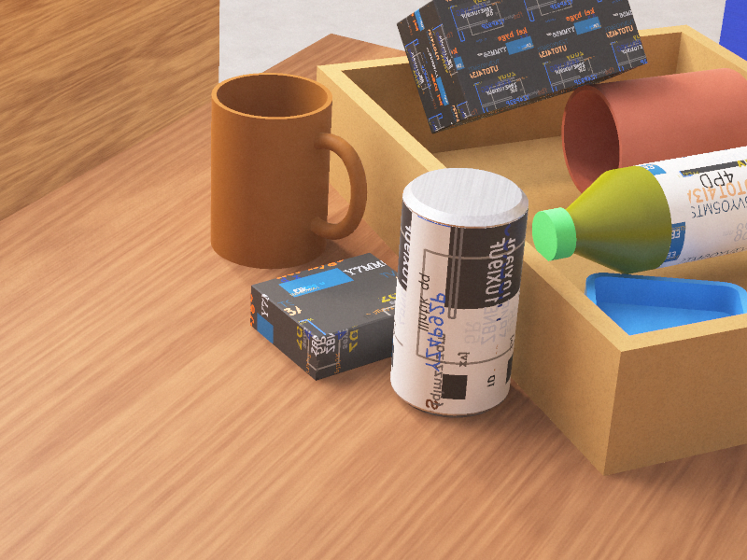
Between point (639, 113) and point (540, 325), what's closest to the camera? point (540, 325)
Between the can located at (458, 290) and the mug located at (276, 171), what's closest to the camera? the can
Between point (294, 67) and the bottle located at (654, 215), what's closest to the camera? the bottle located at (654, 215)
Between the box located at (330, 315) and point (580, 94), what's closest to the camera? the box located at (330, 315)
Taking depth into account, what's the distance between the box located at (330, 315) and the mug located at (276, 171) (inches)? about 4.6 inches
